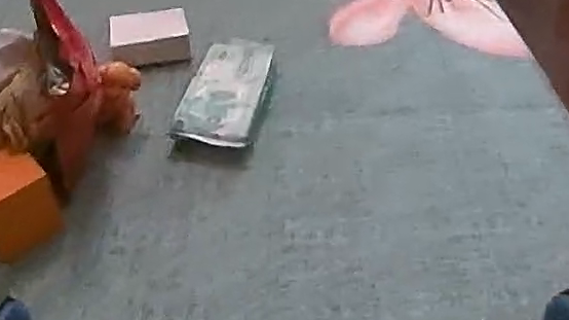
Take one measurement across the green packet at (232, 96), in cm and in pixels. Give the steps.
Real span ≈ 4.4 cm
Edges: (188, 83), (264, 106)
Apparent span = √((264 − 188)² + (106 − 83)²) = 79 px
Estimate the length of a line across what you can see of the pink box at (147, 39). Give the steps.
Real span ≈ 5.0 cm
Edges: (108, 44), (189, 34)
Apparent span = √((189 − 108)² + (44 − 34)²) = 82 px
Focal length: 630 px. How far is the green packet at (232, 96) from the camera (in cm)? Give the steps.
Distance = focal length × real span / apparent span = 630 × 4.4 / 79 = 35.1 cm
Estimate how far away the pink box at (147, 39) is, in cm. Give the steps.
Distance = focal length × real span / apparent span = 630 × 5.0 / 82 = 38.4 cm
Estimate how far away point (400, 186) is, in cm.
30.1
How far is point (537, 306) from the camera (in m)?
0.242
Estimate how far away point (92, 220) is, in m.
0.284
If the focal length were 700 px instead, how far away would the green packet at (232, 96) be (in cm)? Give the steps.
Distance = focal length × real span / apparent span = 700 × 4.4 / 79 = 39.0 cm
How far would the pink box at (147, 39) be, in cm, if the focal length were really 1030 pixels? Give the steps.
Distance = focal length × real span / apparent span = 1030 × 5.0 / 82 = 62.8 cm
